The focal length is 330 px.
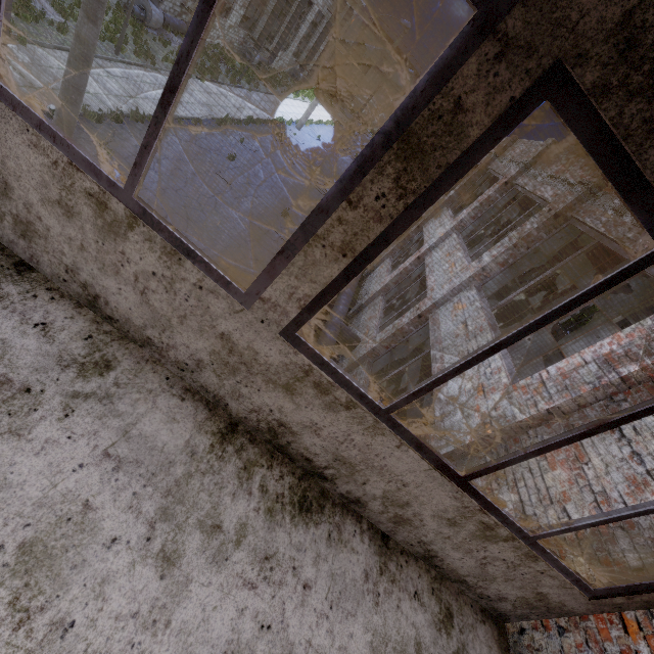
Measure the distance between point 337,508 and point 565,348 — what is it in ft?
64.2

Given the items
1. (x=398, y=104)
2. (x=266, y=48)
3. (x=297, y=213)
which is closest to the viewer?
(x=297, y=213)

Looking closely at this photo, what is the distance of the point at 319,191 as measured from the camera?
2173cm

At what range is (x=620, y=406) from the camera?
10.9 feet

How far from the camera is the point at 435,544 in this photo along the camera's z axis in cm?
247

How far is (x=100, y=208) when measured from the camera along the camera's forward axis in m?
1.64

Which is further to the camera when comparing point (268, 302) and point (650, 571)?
point (650, 571)

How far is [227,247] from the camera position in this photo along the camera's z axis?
11398mm

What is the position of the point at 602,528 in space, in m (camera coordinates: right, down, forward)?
(2.34, 1.72, 2.78)

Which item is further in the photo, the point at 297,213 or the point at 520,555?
the point at 297,213

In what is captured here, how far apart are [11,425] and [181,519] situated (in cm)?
90

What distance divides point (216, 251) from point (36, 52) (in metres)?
8.69

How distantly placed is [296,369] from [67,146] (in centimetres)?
154

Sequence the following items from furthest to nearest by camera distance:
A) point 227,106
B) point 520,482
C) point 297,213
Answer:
point 227,106 → point 297,213 → point 520,482

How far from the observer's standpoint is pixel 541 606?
2.58 meters

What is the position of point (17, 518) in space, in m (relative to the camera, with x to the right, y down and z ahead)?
(-1.26, 0.78, 1.33)

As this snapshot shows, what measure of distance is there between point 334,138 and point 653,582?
40772mm

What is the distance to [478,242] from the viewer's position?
2422 cm

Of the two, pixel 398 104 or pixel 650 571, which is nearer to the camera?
pixel 650 571

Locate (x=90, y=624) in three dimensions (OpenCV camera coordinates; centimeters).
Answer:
(-94, 118, 130)

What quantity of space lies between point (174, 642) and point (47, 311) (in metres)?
1.79

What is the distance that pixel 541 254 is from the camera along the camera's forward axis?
7.05 metres

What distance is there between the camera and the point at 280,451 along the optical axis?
2.32 meters
